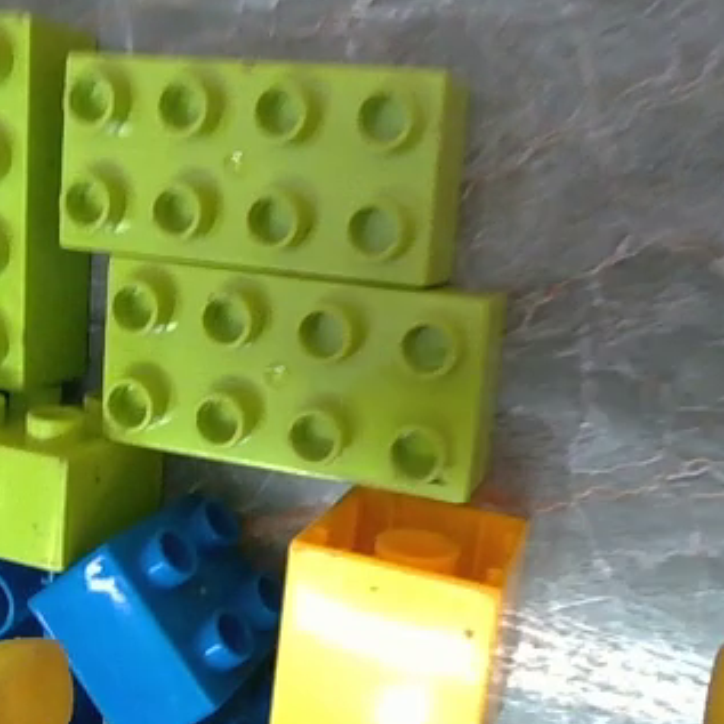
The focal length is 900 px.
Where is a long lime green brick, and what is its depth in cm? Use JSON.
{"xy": [275, 167], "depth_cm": 13.6}
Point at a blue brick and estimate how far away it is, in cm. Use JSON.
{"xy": [163, 620], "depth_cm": 14.0}
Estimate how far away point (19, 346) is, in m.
0.15
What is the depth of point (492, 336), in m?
0.14
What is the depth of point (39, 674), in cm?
8.5
